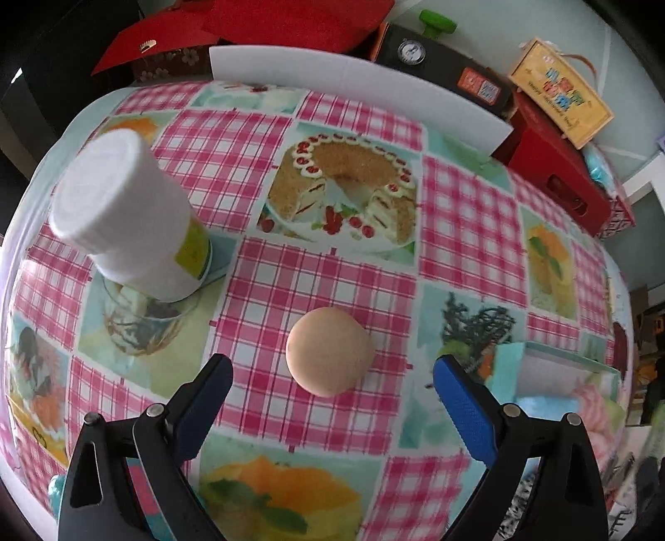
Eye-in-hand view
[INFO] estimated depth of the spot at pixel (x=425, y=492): 0.130 m
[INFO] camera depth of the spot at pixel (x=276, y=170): 0.179 m
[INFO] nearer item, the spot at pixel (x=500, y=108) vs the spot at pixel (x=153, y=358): the spot at pixel (x=153, y=358)
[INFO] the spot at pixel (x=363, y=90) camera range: 0.235 m
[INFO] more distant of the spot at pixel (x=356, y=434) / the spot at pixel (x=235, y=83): the spot at pixel (x=235, y=83)
